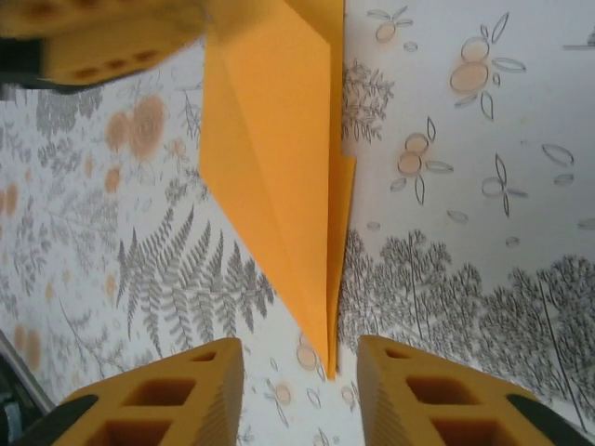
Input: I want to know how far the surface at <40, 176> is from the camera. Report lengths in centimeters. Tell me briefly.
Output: It's about 37.8 centimeters away.
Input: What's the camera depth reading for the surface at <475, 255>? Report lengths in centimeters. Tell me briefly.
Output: 12.8 centimeters or so.
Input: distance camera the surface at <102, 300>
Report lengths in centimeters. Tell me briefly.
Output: The depth is 28.4 centimeters.
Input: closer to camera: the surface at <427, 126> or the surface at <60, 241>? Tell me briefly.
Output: It's the surface at <427, 126>.
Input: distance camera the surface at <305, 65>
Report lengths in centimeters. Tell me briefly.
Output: That's 16.1 centimeters.
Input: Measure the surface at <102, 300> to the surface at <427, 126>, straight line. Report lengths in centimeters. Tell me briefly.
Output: Estimated: 26.6 centimeters.
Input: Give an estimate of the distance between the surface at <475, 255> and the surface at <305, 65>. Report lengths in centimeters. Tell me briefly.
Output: It comes to 10.6 centimeters.
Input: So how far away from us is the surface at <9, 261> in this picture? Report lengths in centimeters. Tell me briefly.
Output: I'd estimate 41.8 centimeters.
